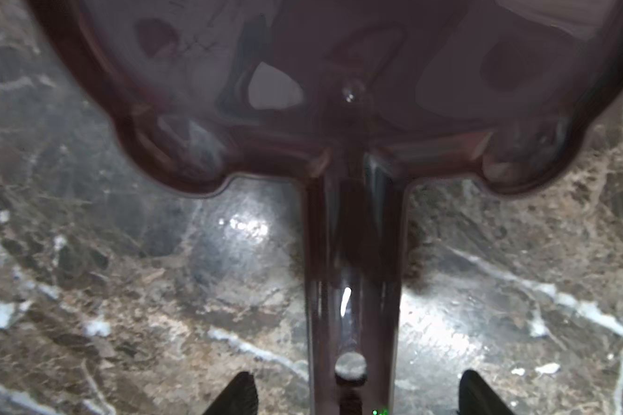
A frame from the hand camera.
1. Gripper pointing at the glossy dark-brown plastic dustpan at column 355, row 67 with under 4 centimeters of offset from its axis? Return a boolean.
false
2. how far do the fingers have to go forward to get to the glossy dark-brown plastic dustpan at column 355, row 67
4.0 centimeters
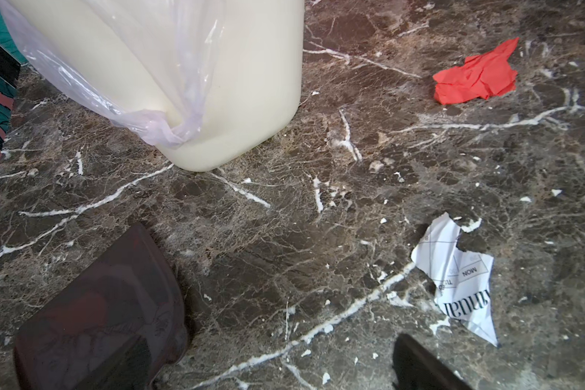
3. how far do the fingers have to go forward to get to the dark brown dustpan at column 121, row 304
13.0 centimeters
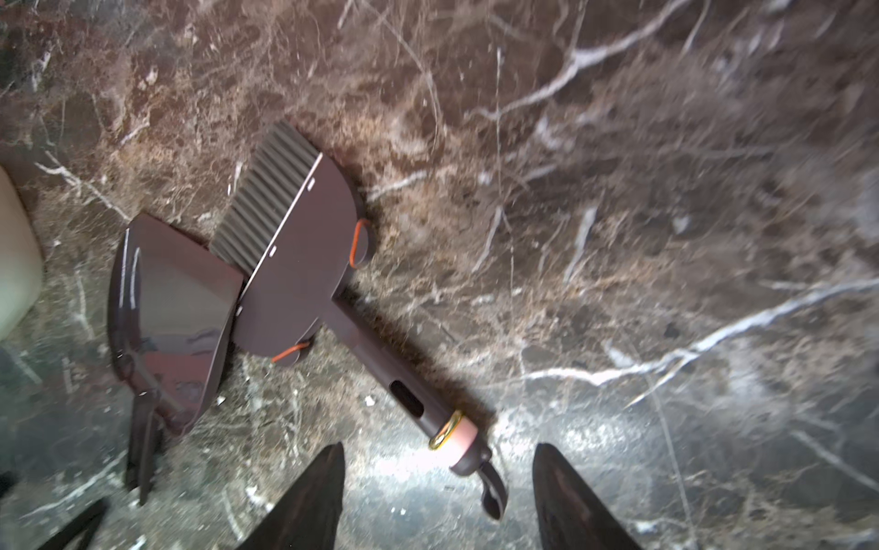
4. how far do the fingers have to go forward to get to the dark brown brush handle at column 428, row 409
7.6 centimeters
